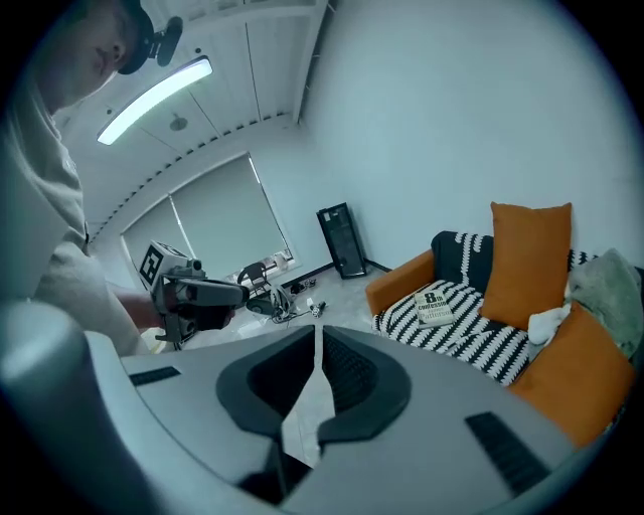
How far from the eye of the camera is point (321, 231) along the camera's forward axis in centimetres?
261.3

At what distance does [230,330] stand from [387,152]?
2883 mm

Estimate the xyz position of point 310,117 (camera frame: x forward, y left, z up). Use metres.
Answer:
(1.966, 0.171, 2.229)

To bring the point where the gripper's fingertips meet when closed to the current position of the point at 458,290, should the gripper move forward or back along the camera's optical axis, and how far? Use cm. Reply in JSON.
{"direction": "forward", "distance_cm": 61.4}

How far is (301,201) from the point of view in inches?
97.74

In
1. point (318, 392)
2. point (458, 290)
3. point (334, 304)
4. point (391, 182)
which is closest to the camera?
point (458, 290)

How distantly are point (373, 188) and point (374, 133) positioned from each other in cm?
54.6

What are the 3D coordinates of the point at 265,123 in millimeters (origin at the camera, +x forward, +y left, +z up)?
(2140, 1005, 2365)

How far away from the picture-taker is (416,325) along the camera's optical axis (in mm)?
662

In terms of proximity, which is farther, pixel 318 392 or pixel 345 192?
pixel 345 192

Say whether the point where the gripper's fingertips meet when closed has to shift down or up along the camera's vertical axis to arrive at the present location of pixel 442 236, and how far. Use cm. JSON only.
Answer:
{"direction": "up", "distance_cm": 17.4}

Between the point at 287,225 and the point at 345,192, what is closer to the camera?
the point at 345,192

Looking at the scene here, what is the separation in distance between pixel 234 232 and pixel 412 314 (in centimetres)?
271.1

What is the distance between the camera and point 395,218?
1.355 metres

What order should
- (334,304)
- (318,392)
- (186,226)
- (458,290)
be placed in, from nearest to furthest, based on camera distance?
(458,290) → (318,392) → (334,304) → (186,226)

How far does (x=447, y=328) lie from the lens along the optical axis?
551 mm

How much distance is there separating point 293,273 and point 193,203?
2.228 m

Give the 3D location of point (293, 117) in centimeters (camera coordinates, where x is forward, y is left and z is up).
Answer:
(217.0, 49.9, 248.3)

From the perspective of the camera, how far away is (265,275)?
7.970 ft

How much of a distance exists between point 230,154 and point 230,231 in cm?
137.0

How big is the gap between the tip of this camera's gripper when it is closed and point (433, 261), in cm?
113.5

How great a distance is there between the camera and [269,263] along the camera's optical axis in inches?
102.91

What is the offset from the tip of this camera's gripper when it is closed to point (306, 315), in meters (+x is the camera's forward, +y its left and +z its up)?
(1.635, 0.168, -0.679)

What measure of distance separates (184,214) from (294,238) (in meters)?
2.108

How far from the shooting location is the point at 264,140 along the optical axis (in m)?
2.203

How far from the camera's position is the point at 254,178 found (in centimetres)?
235.2

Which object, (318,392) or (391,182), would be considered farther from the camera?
(391,182)
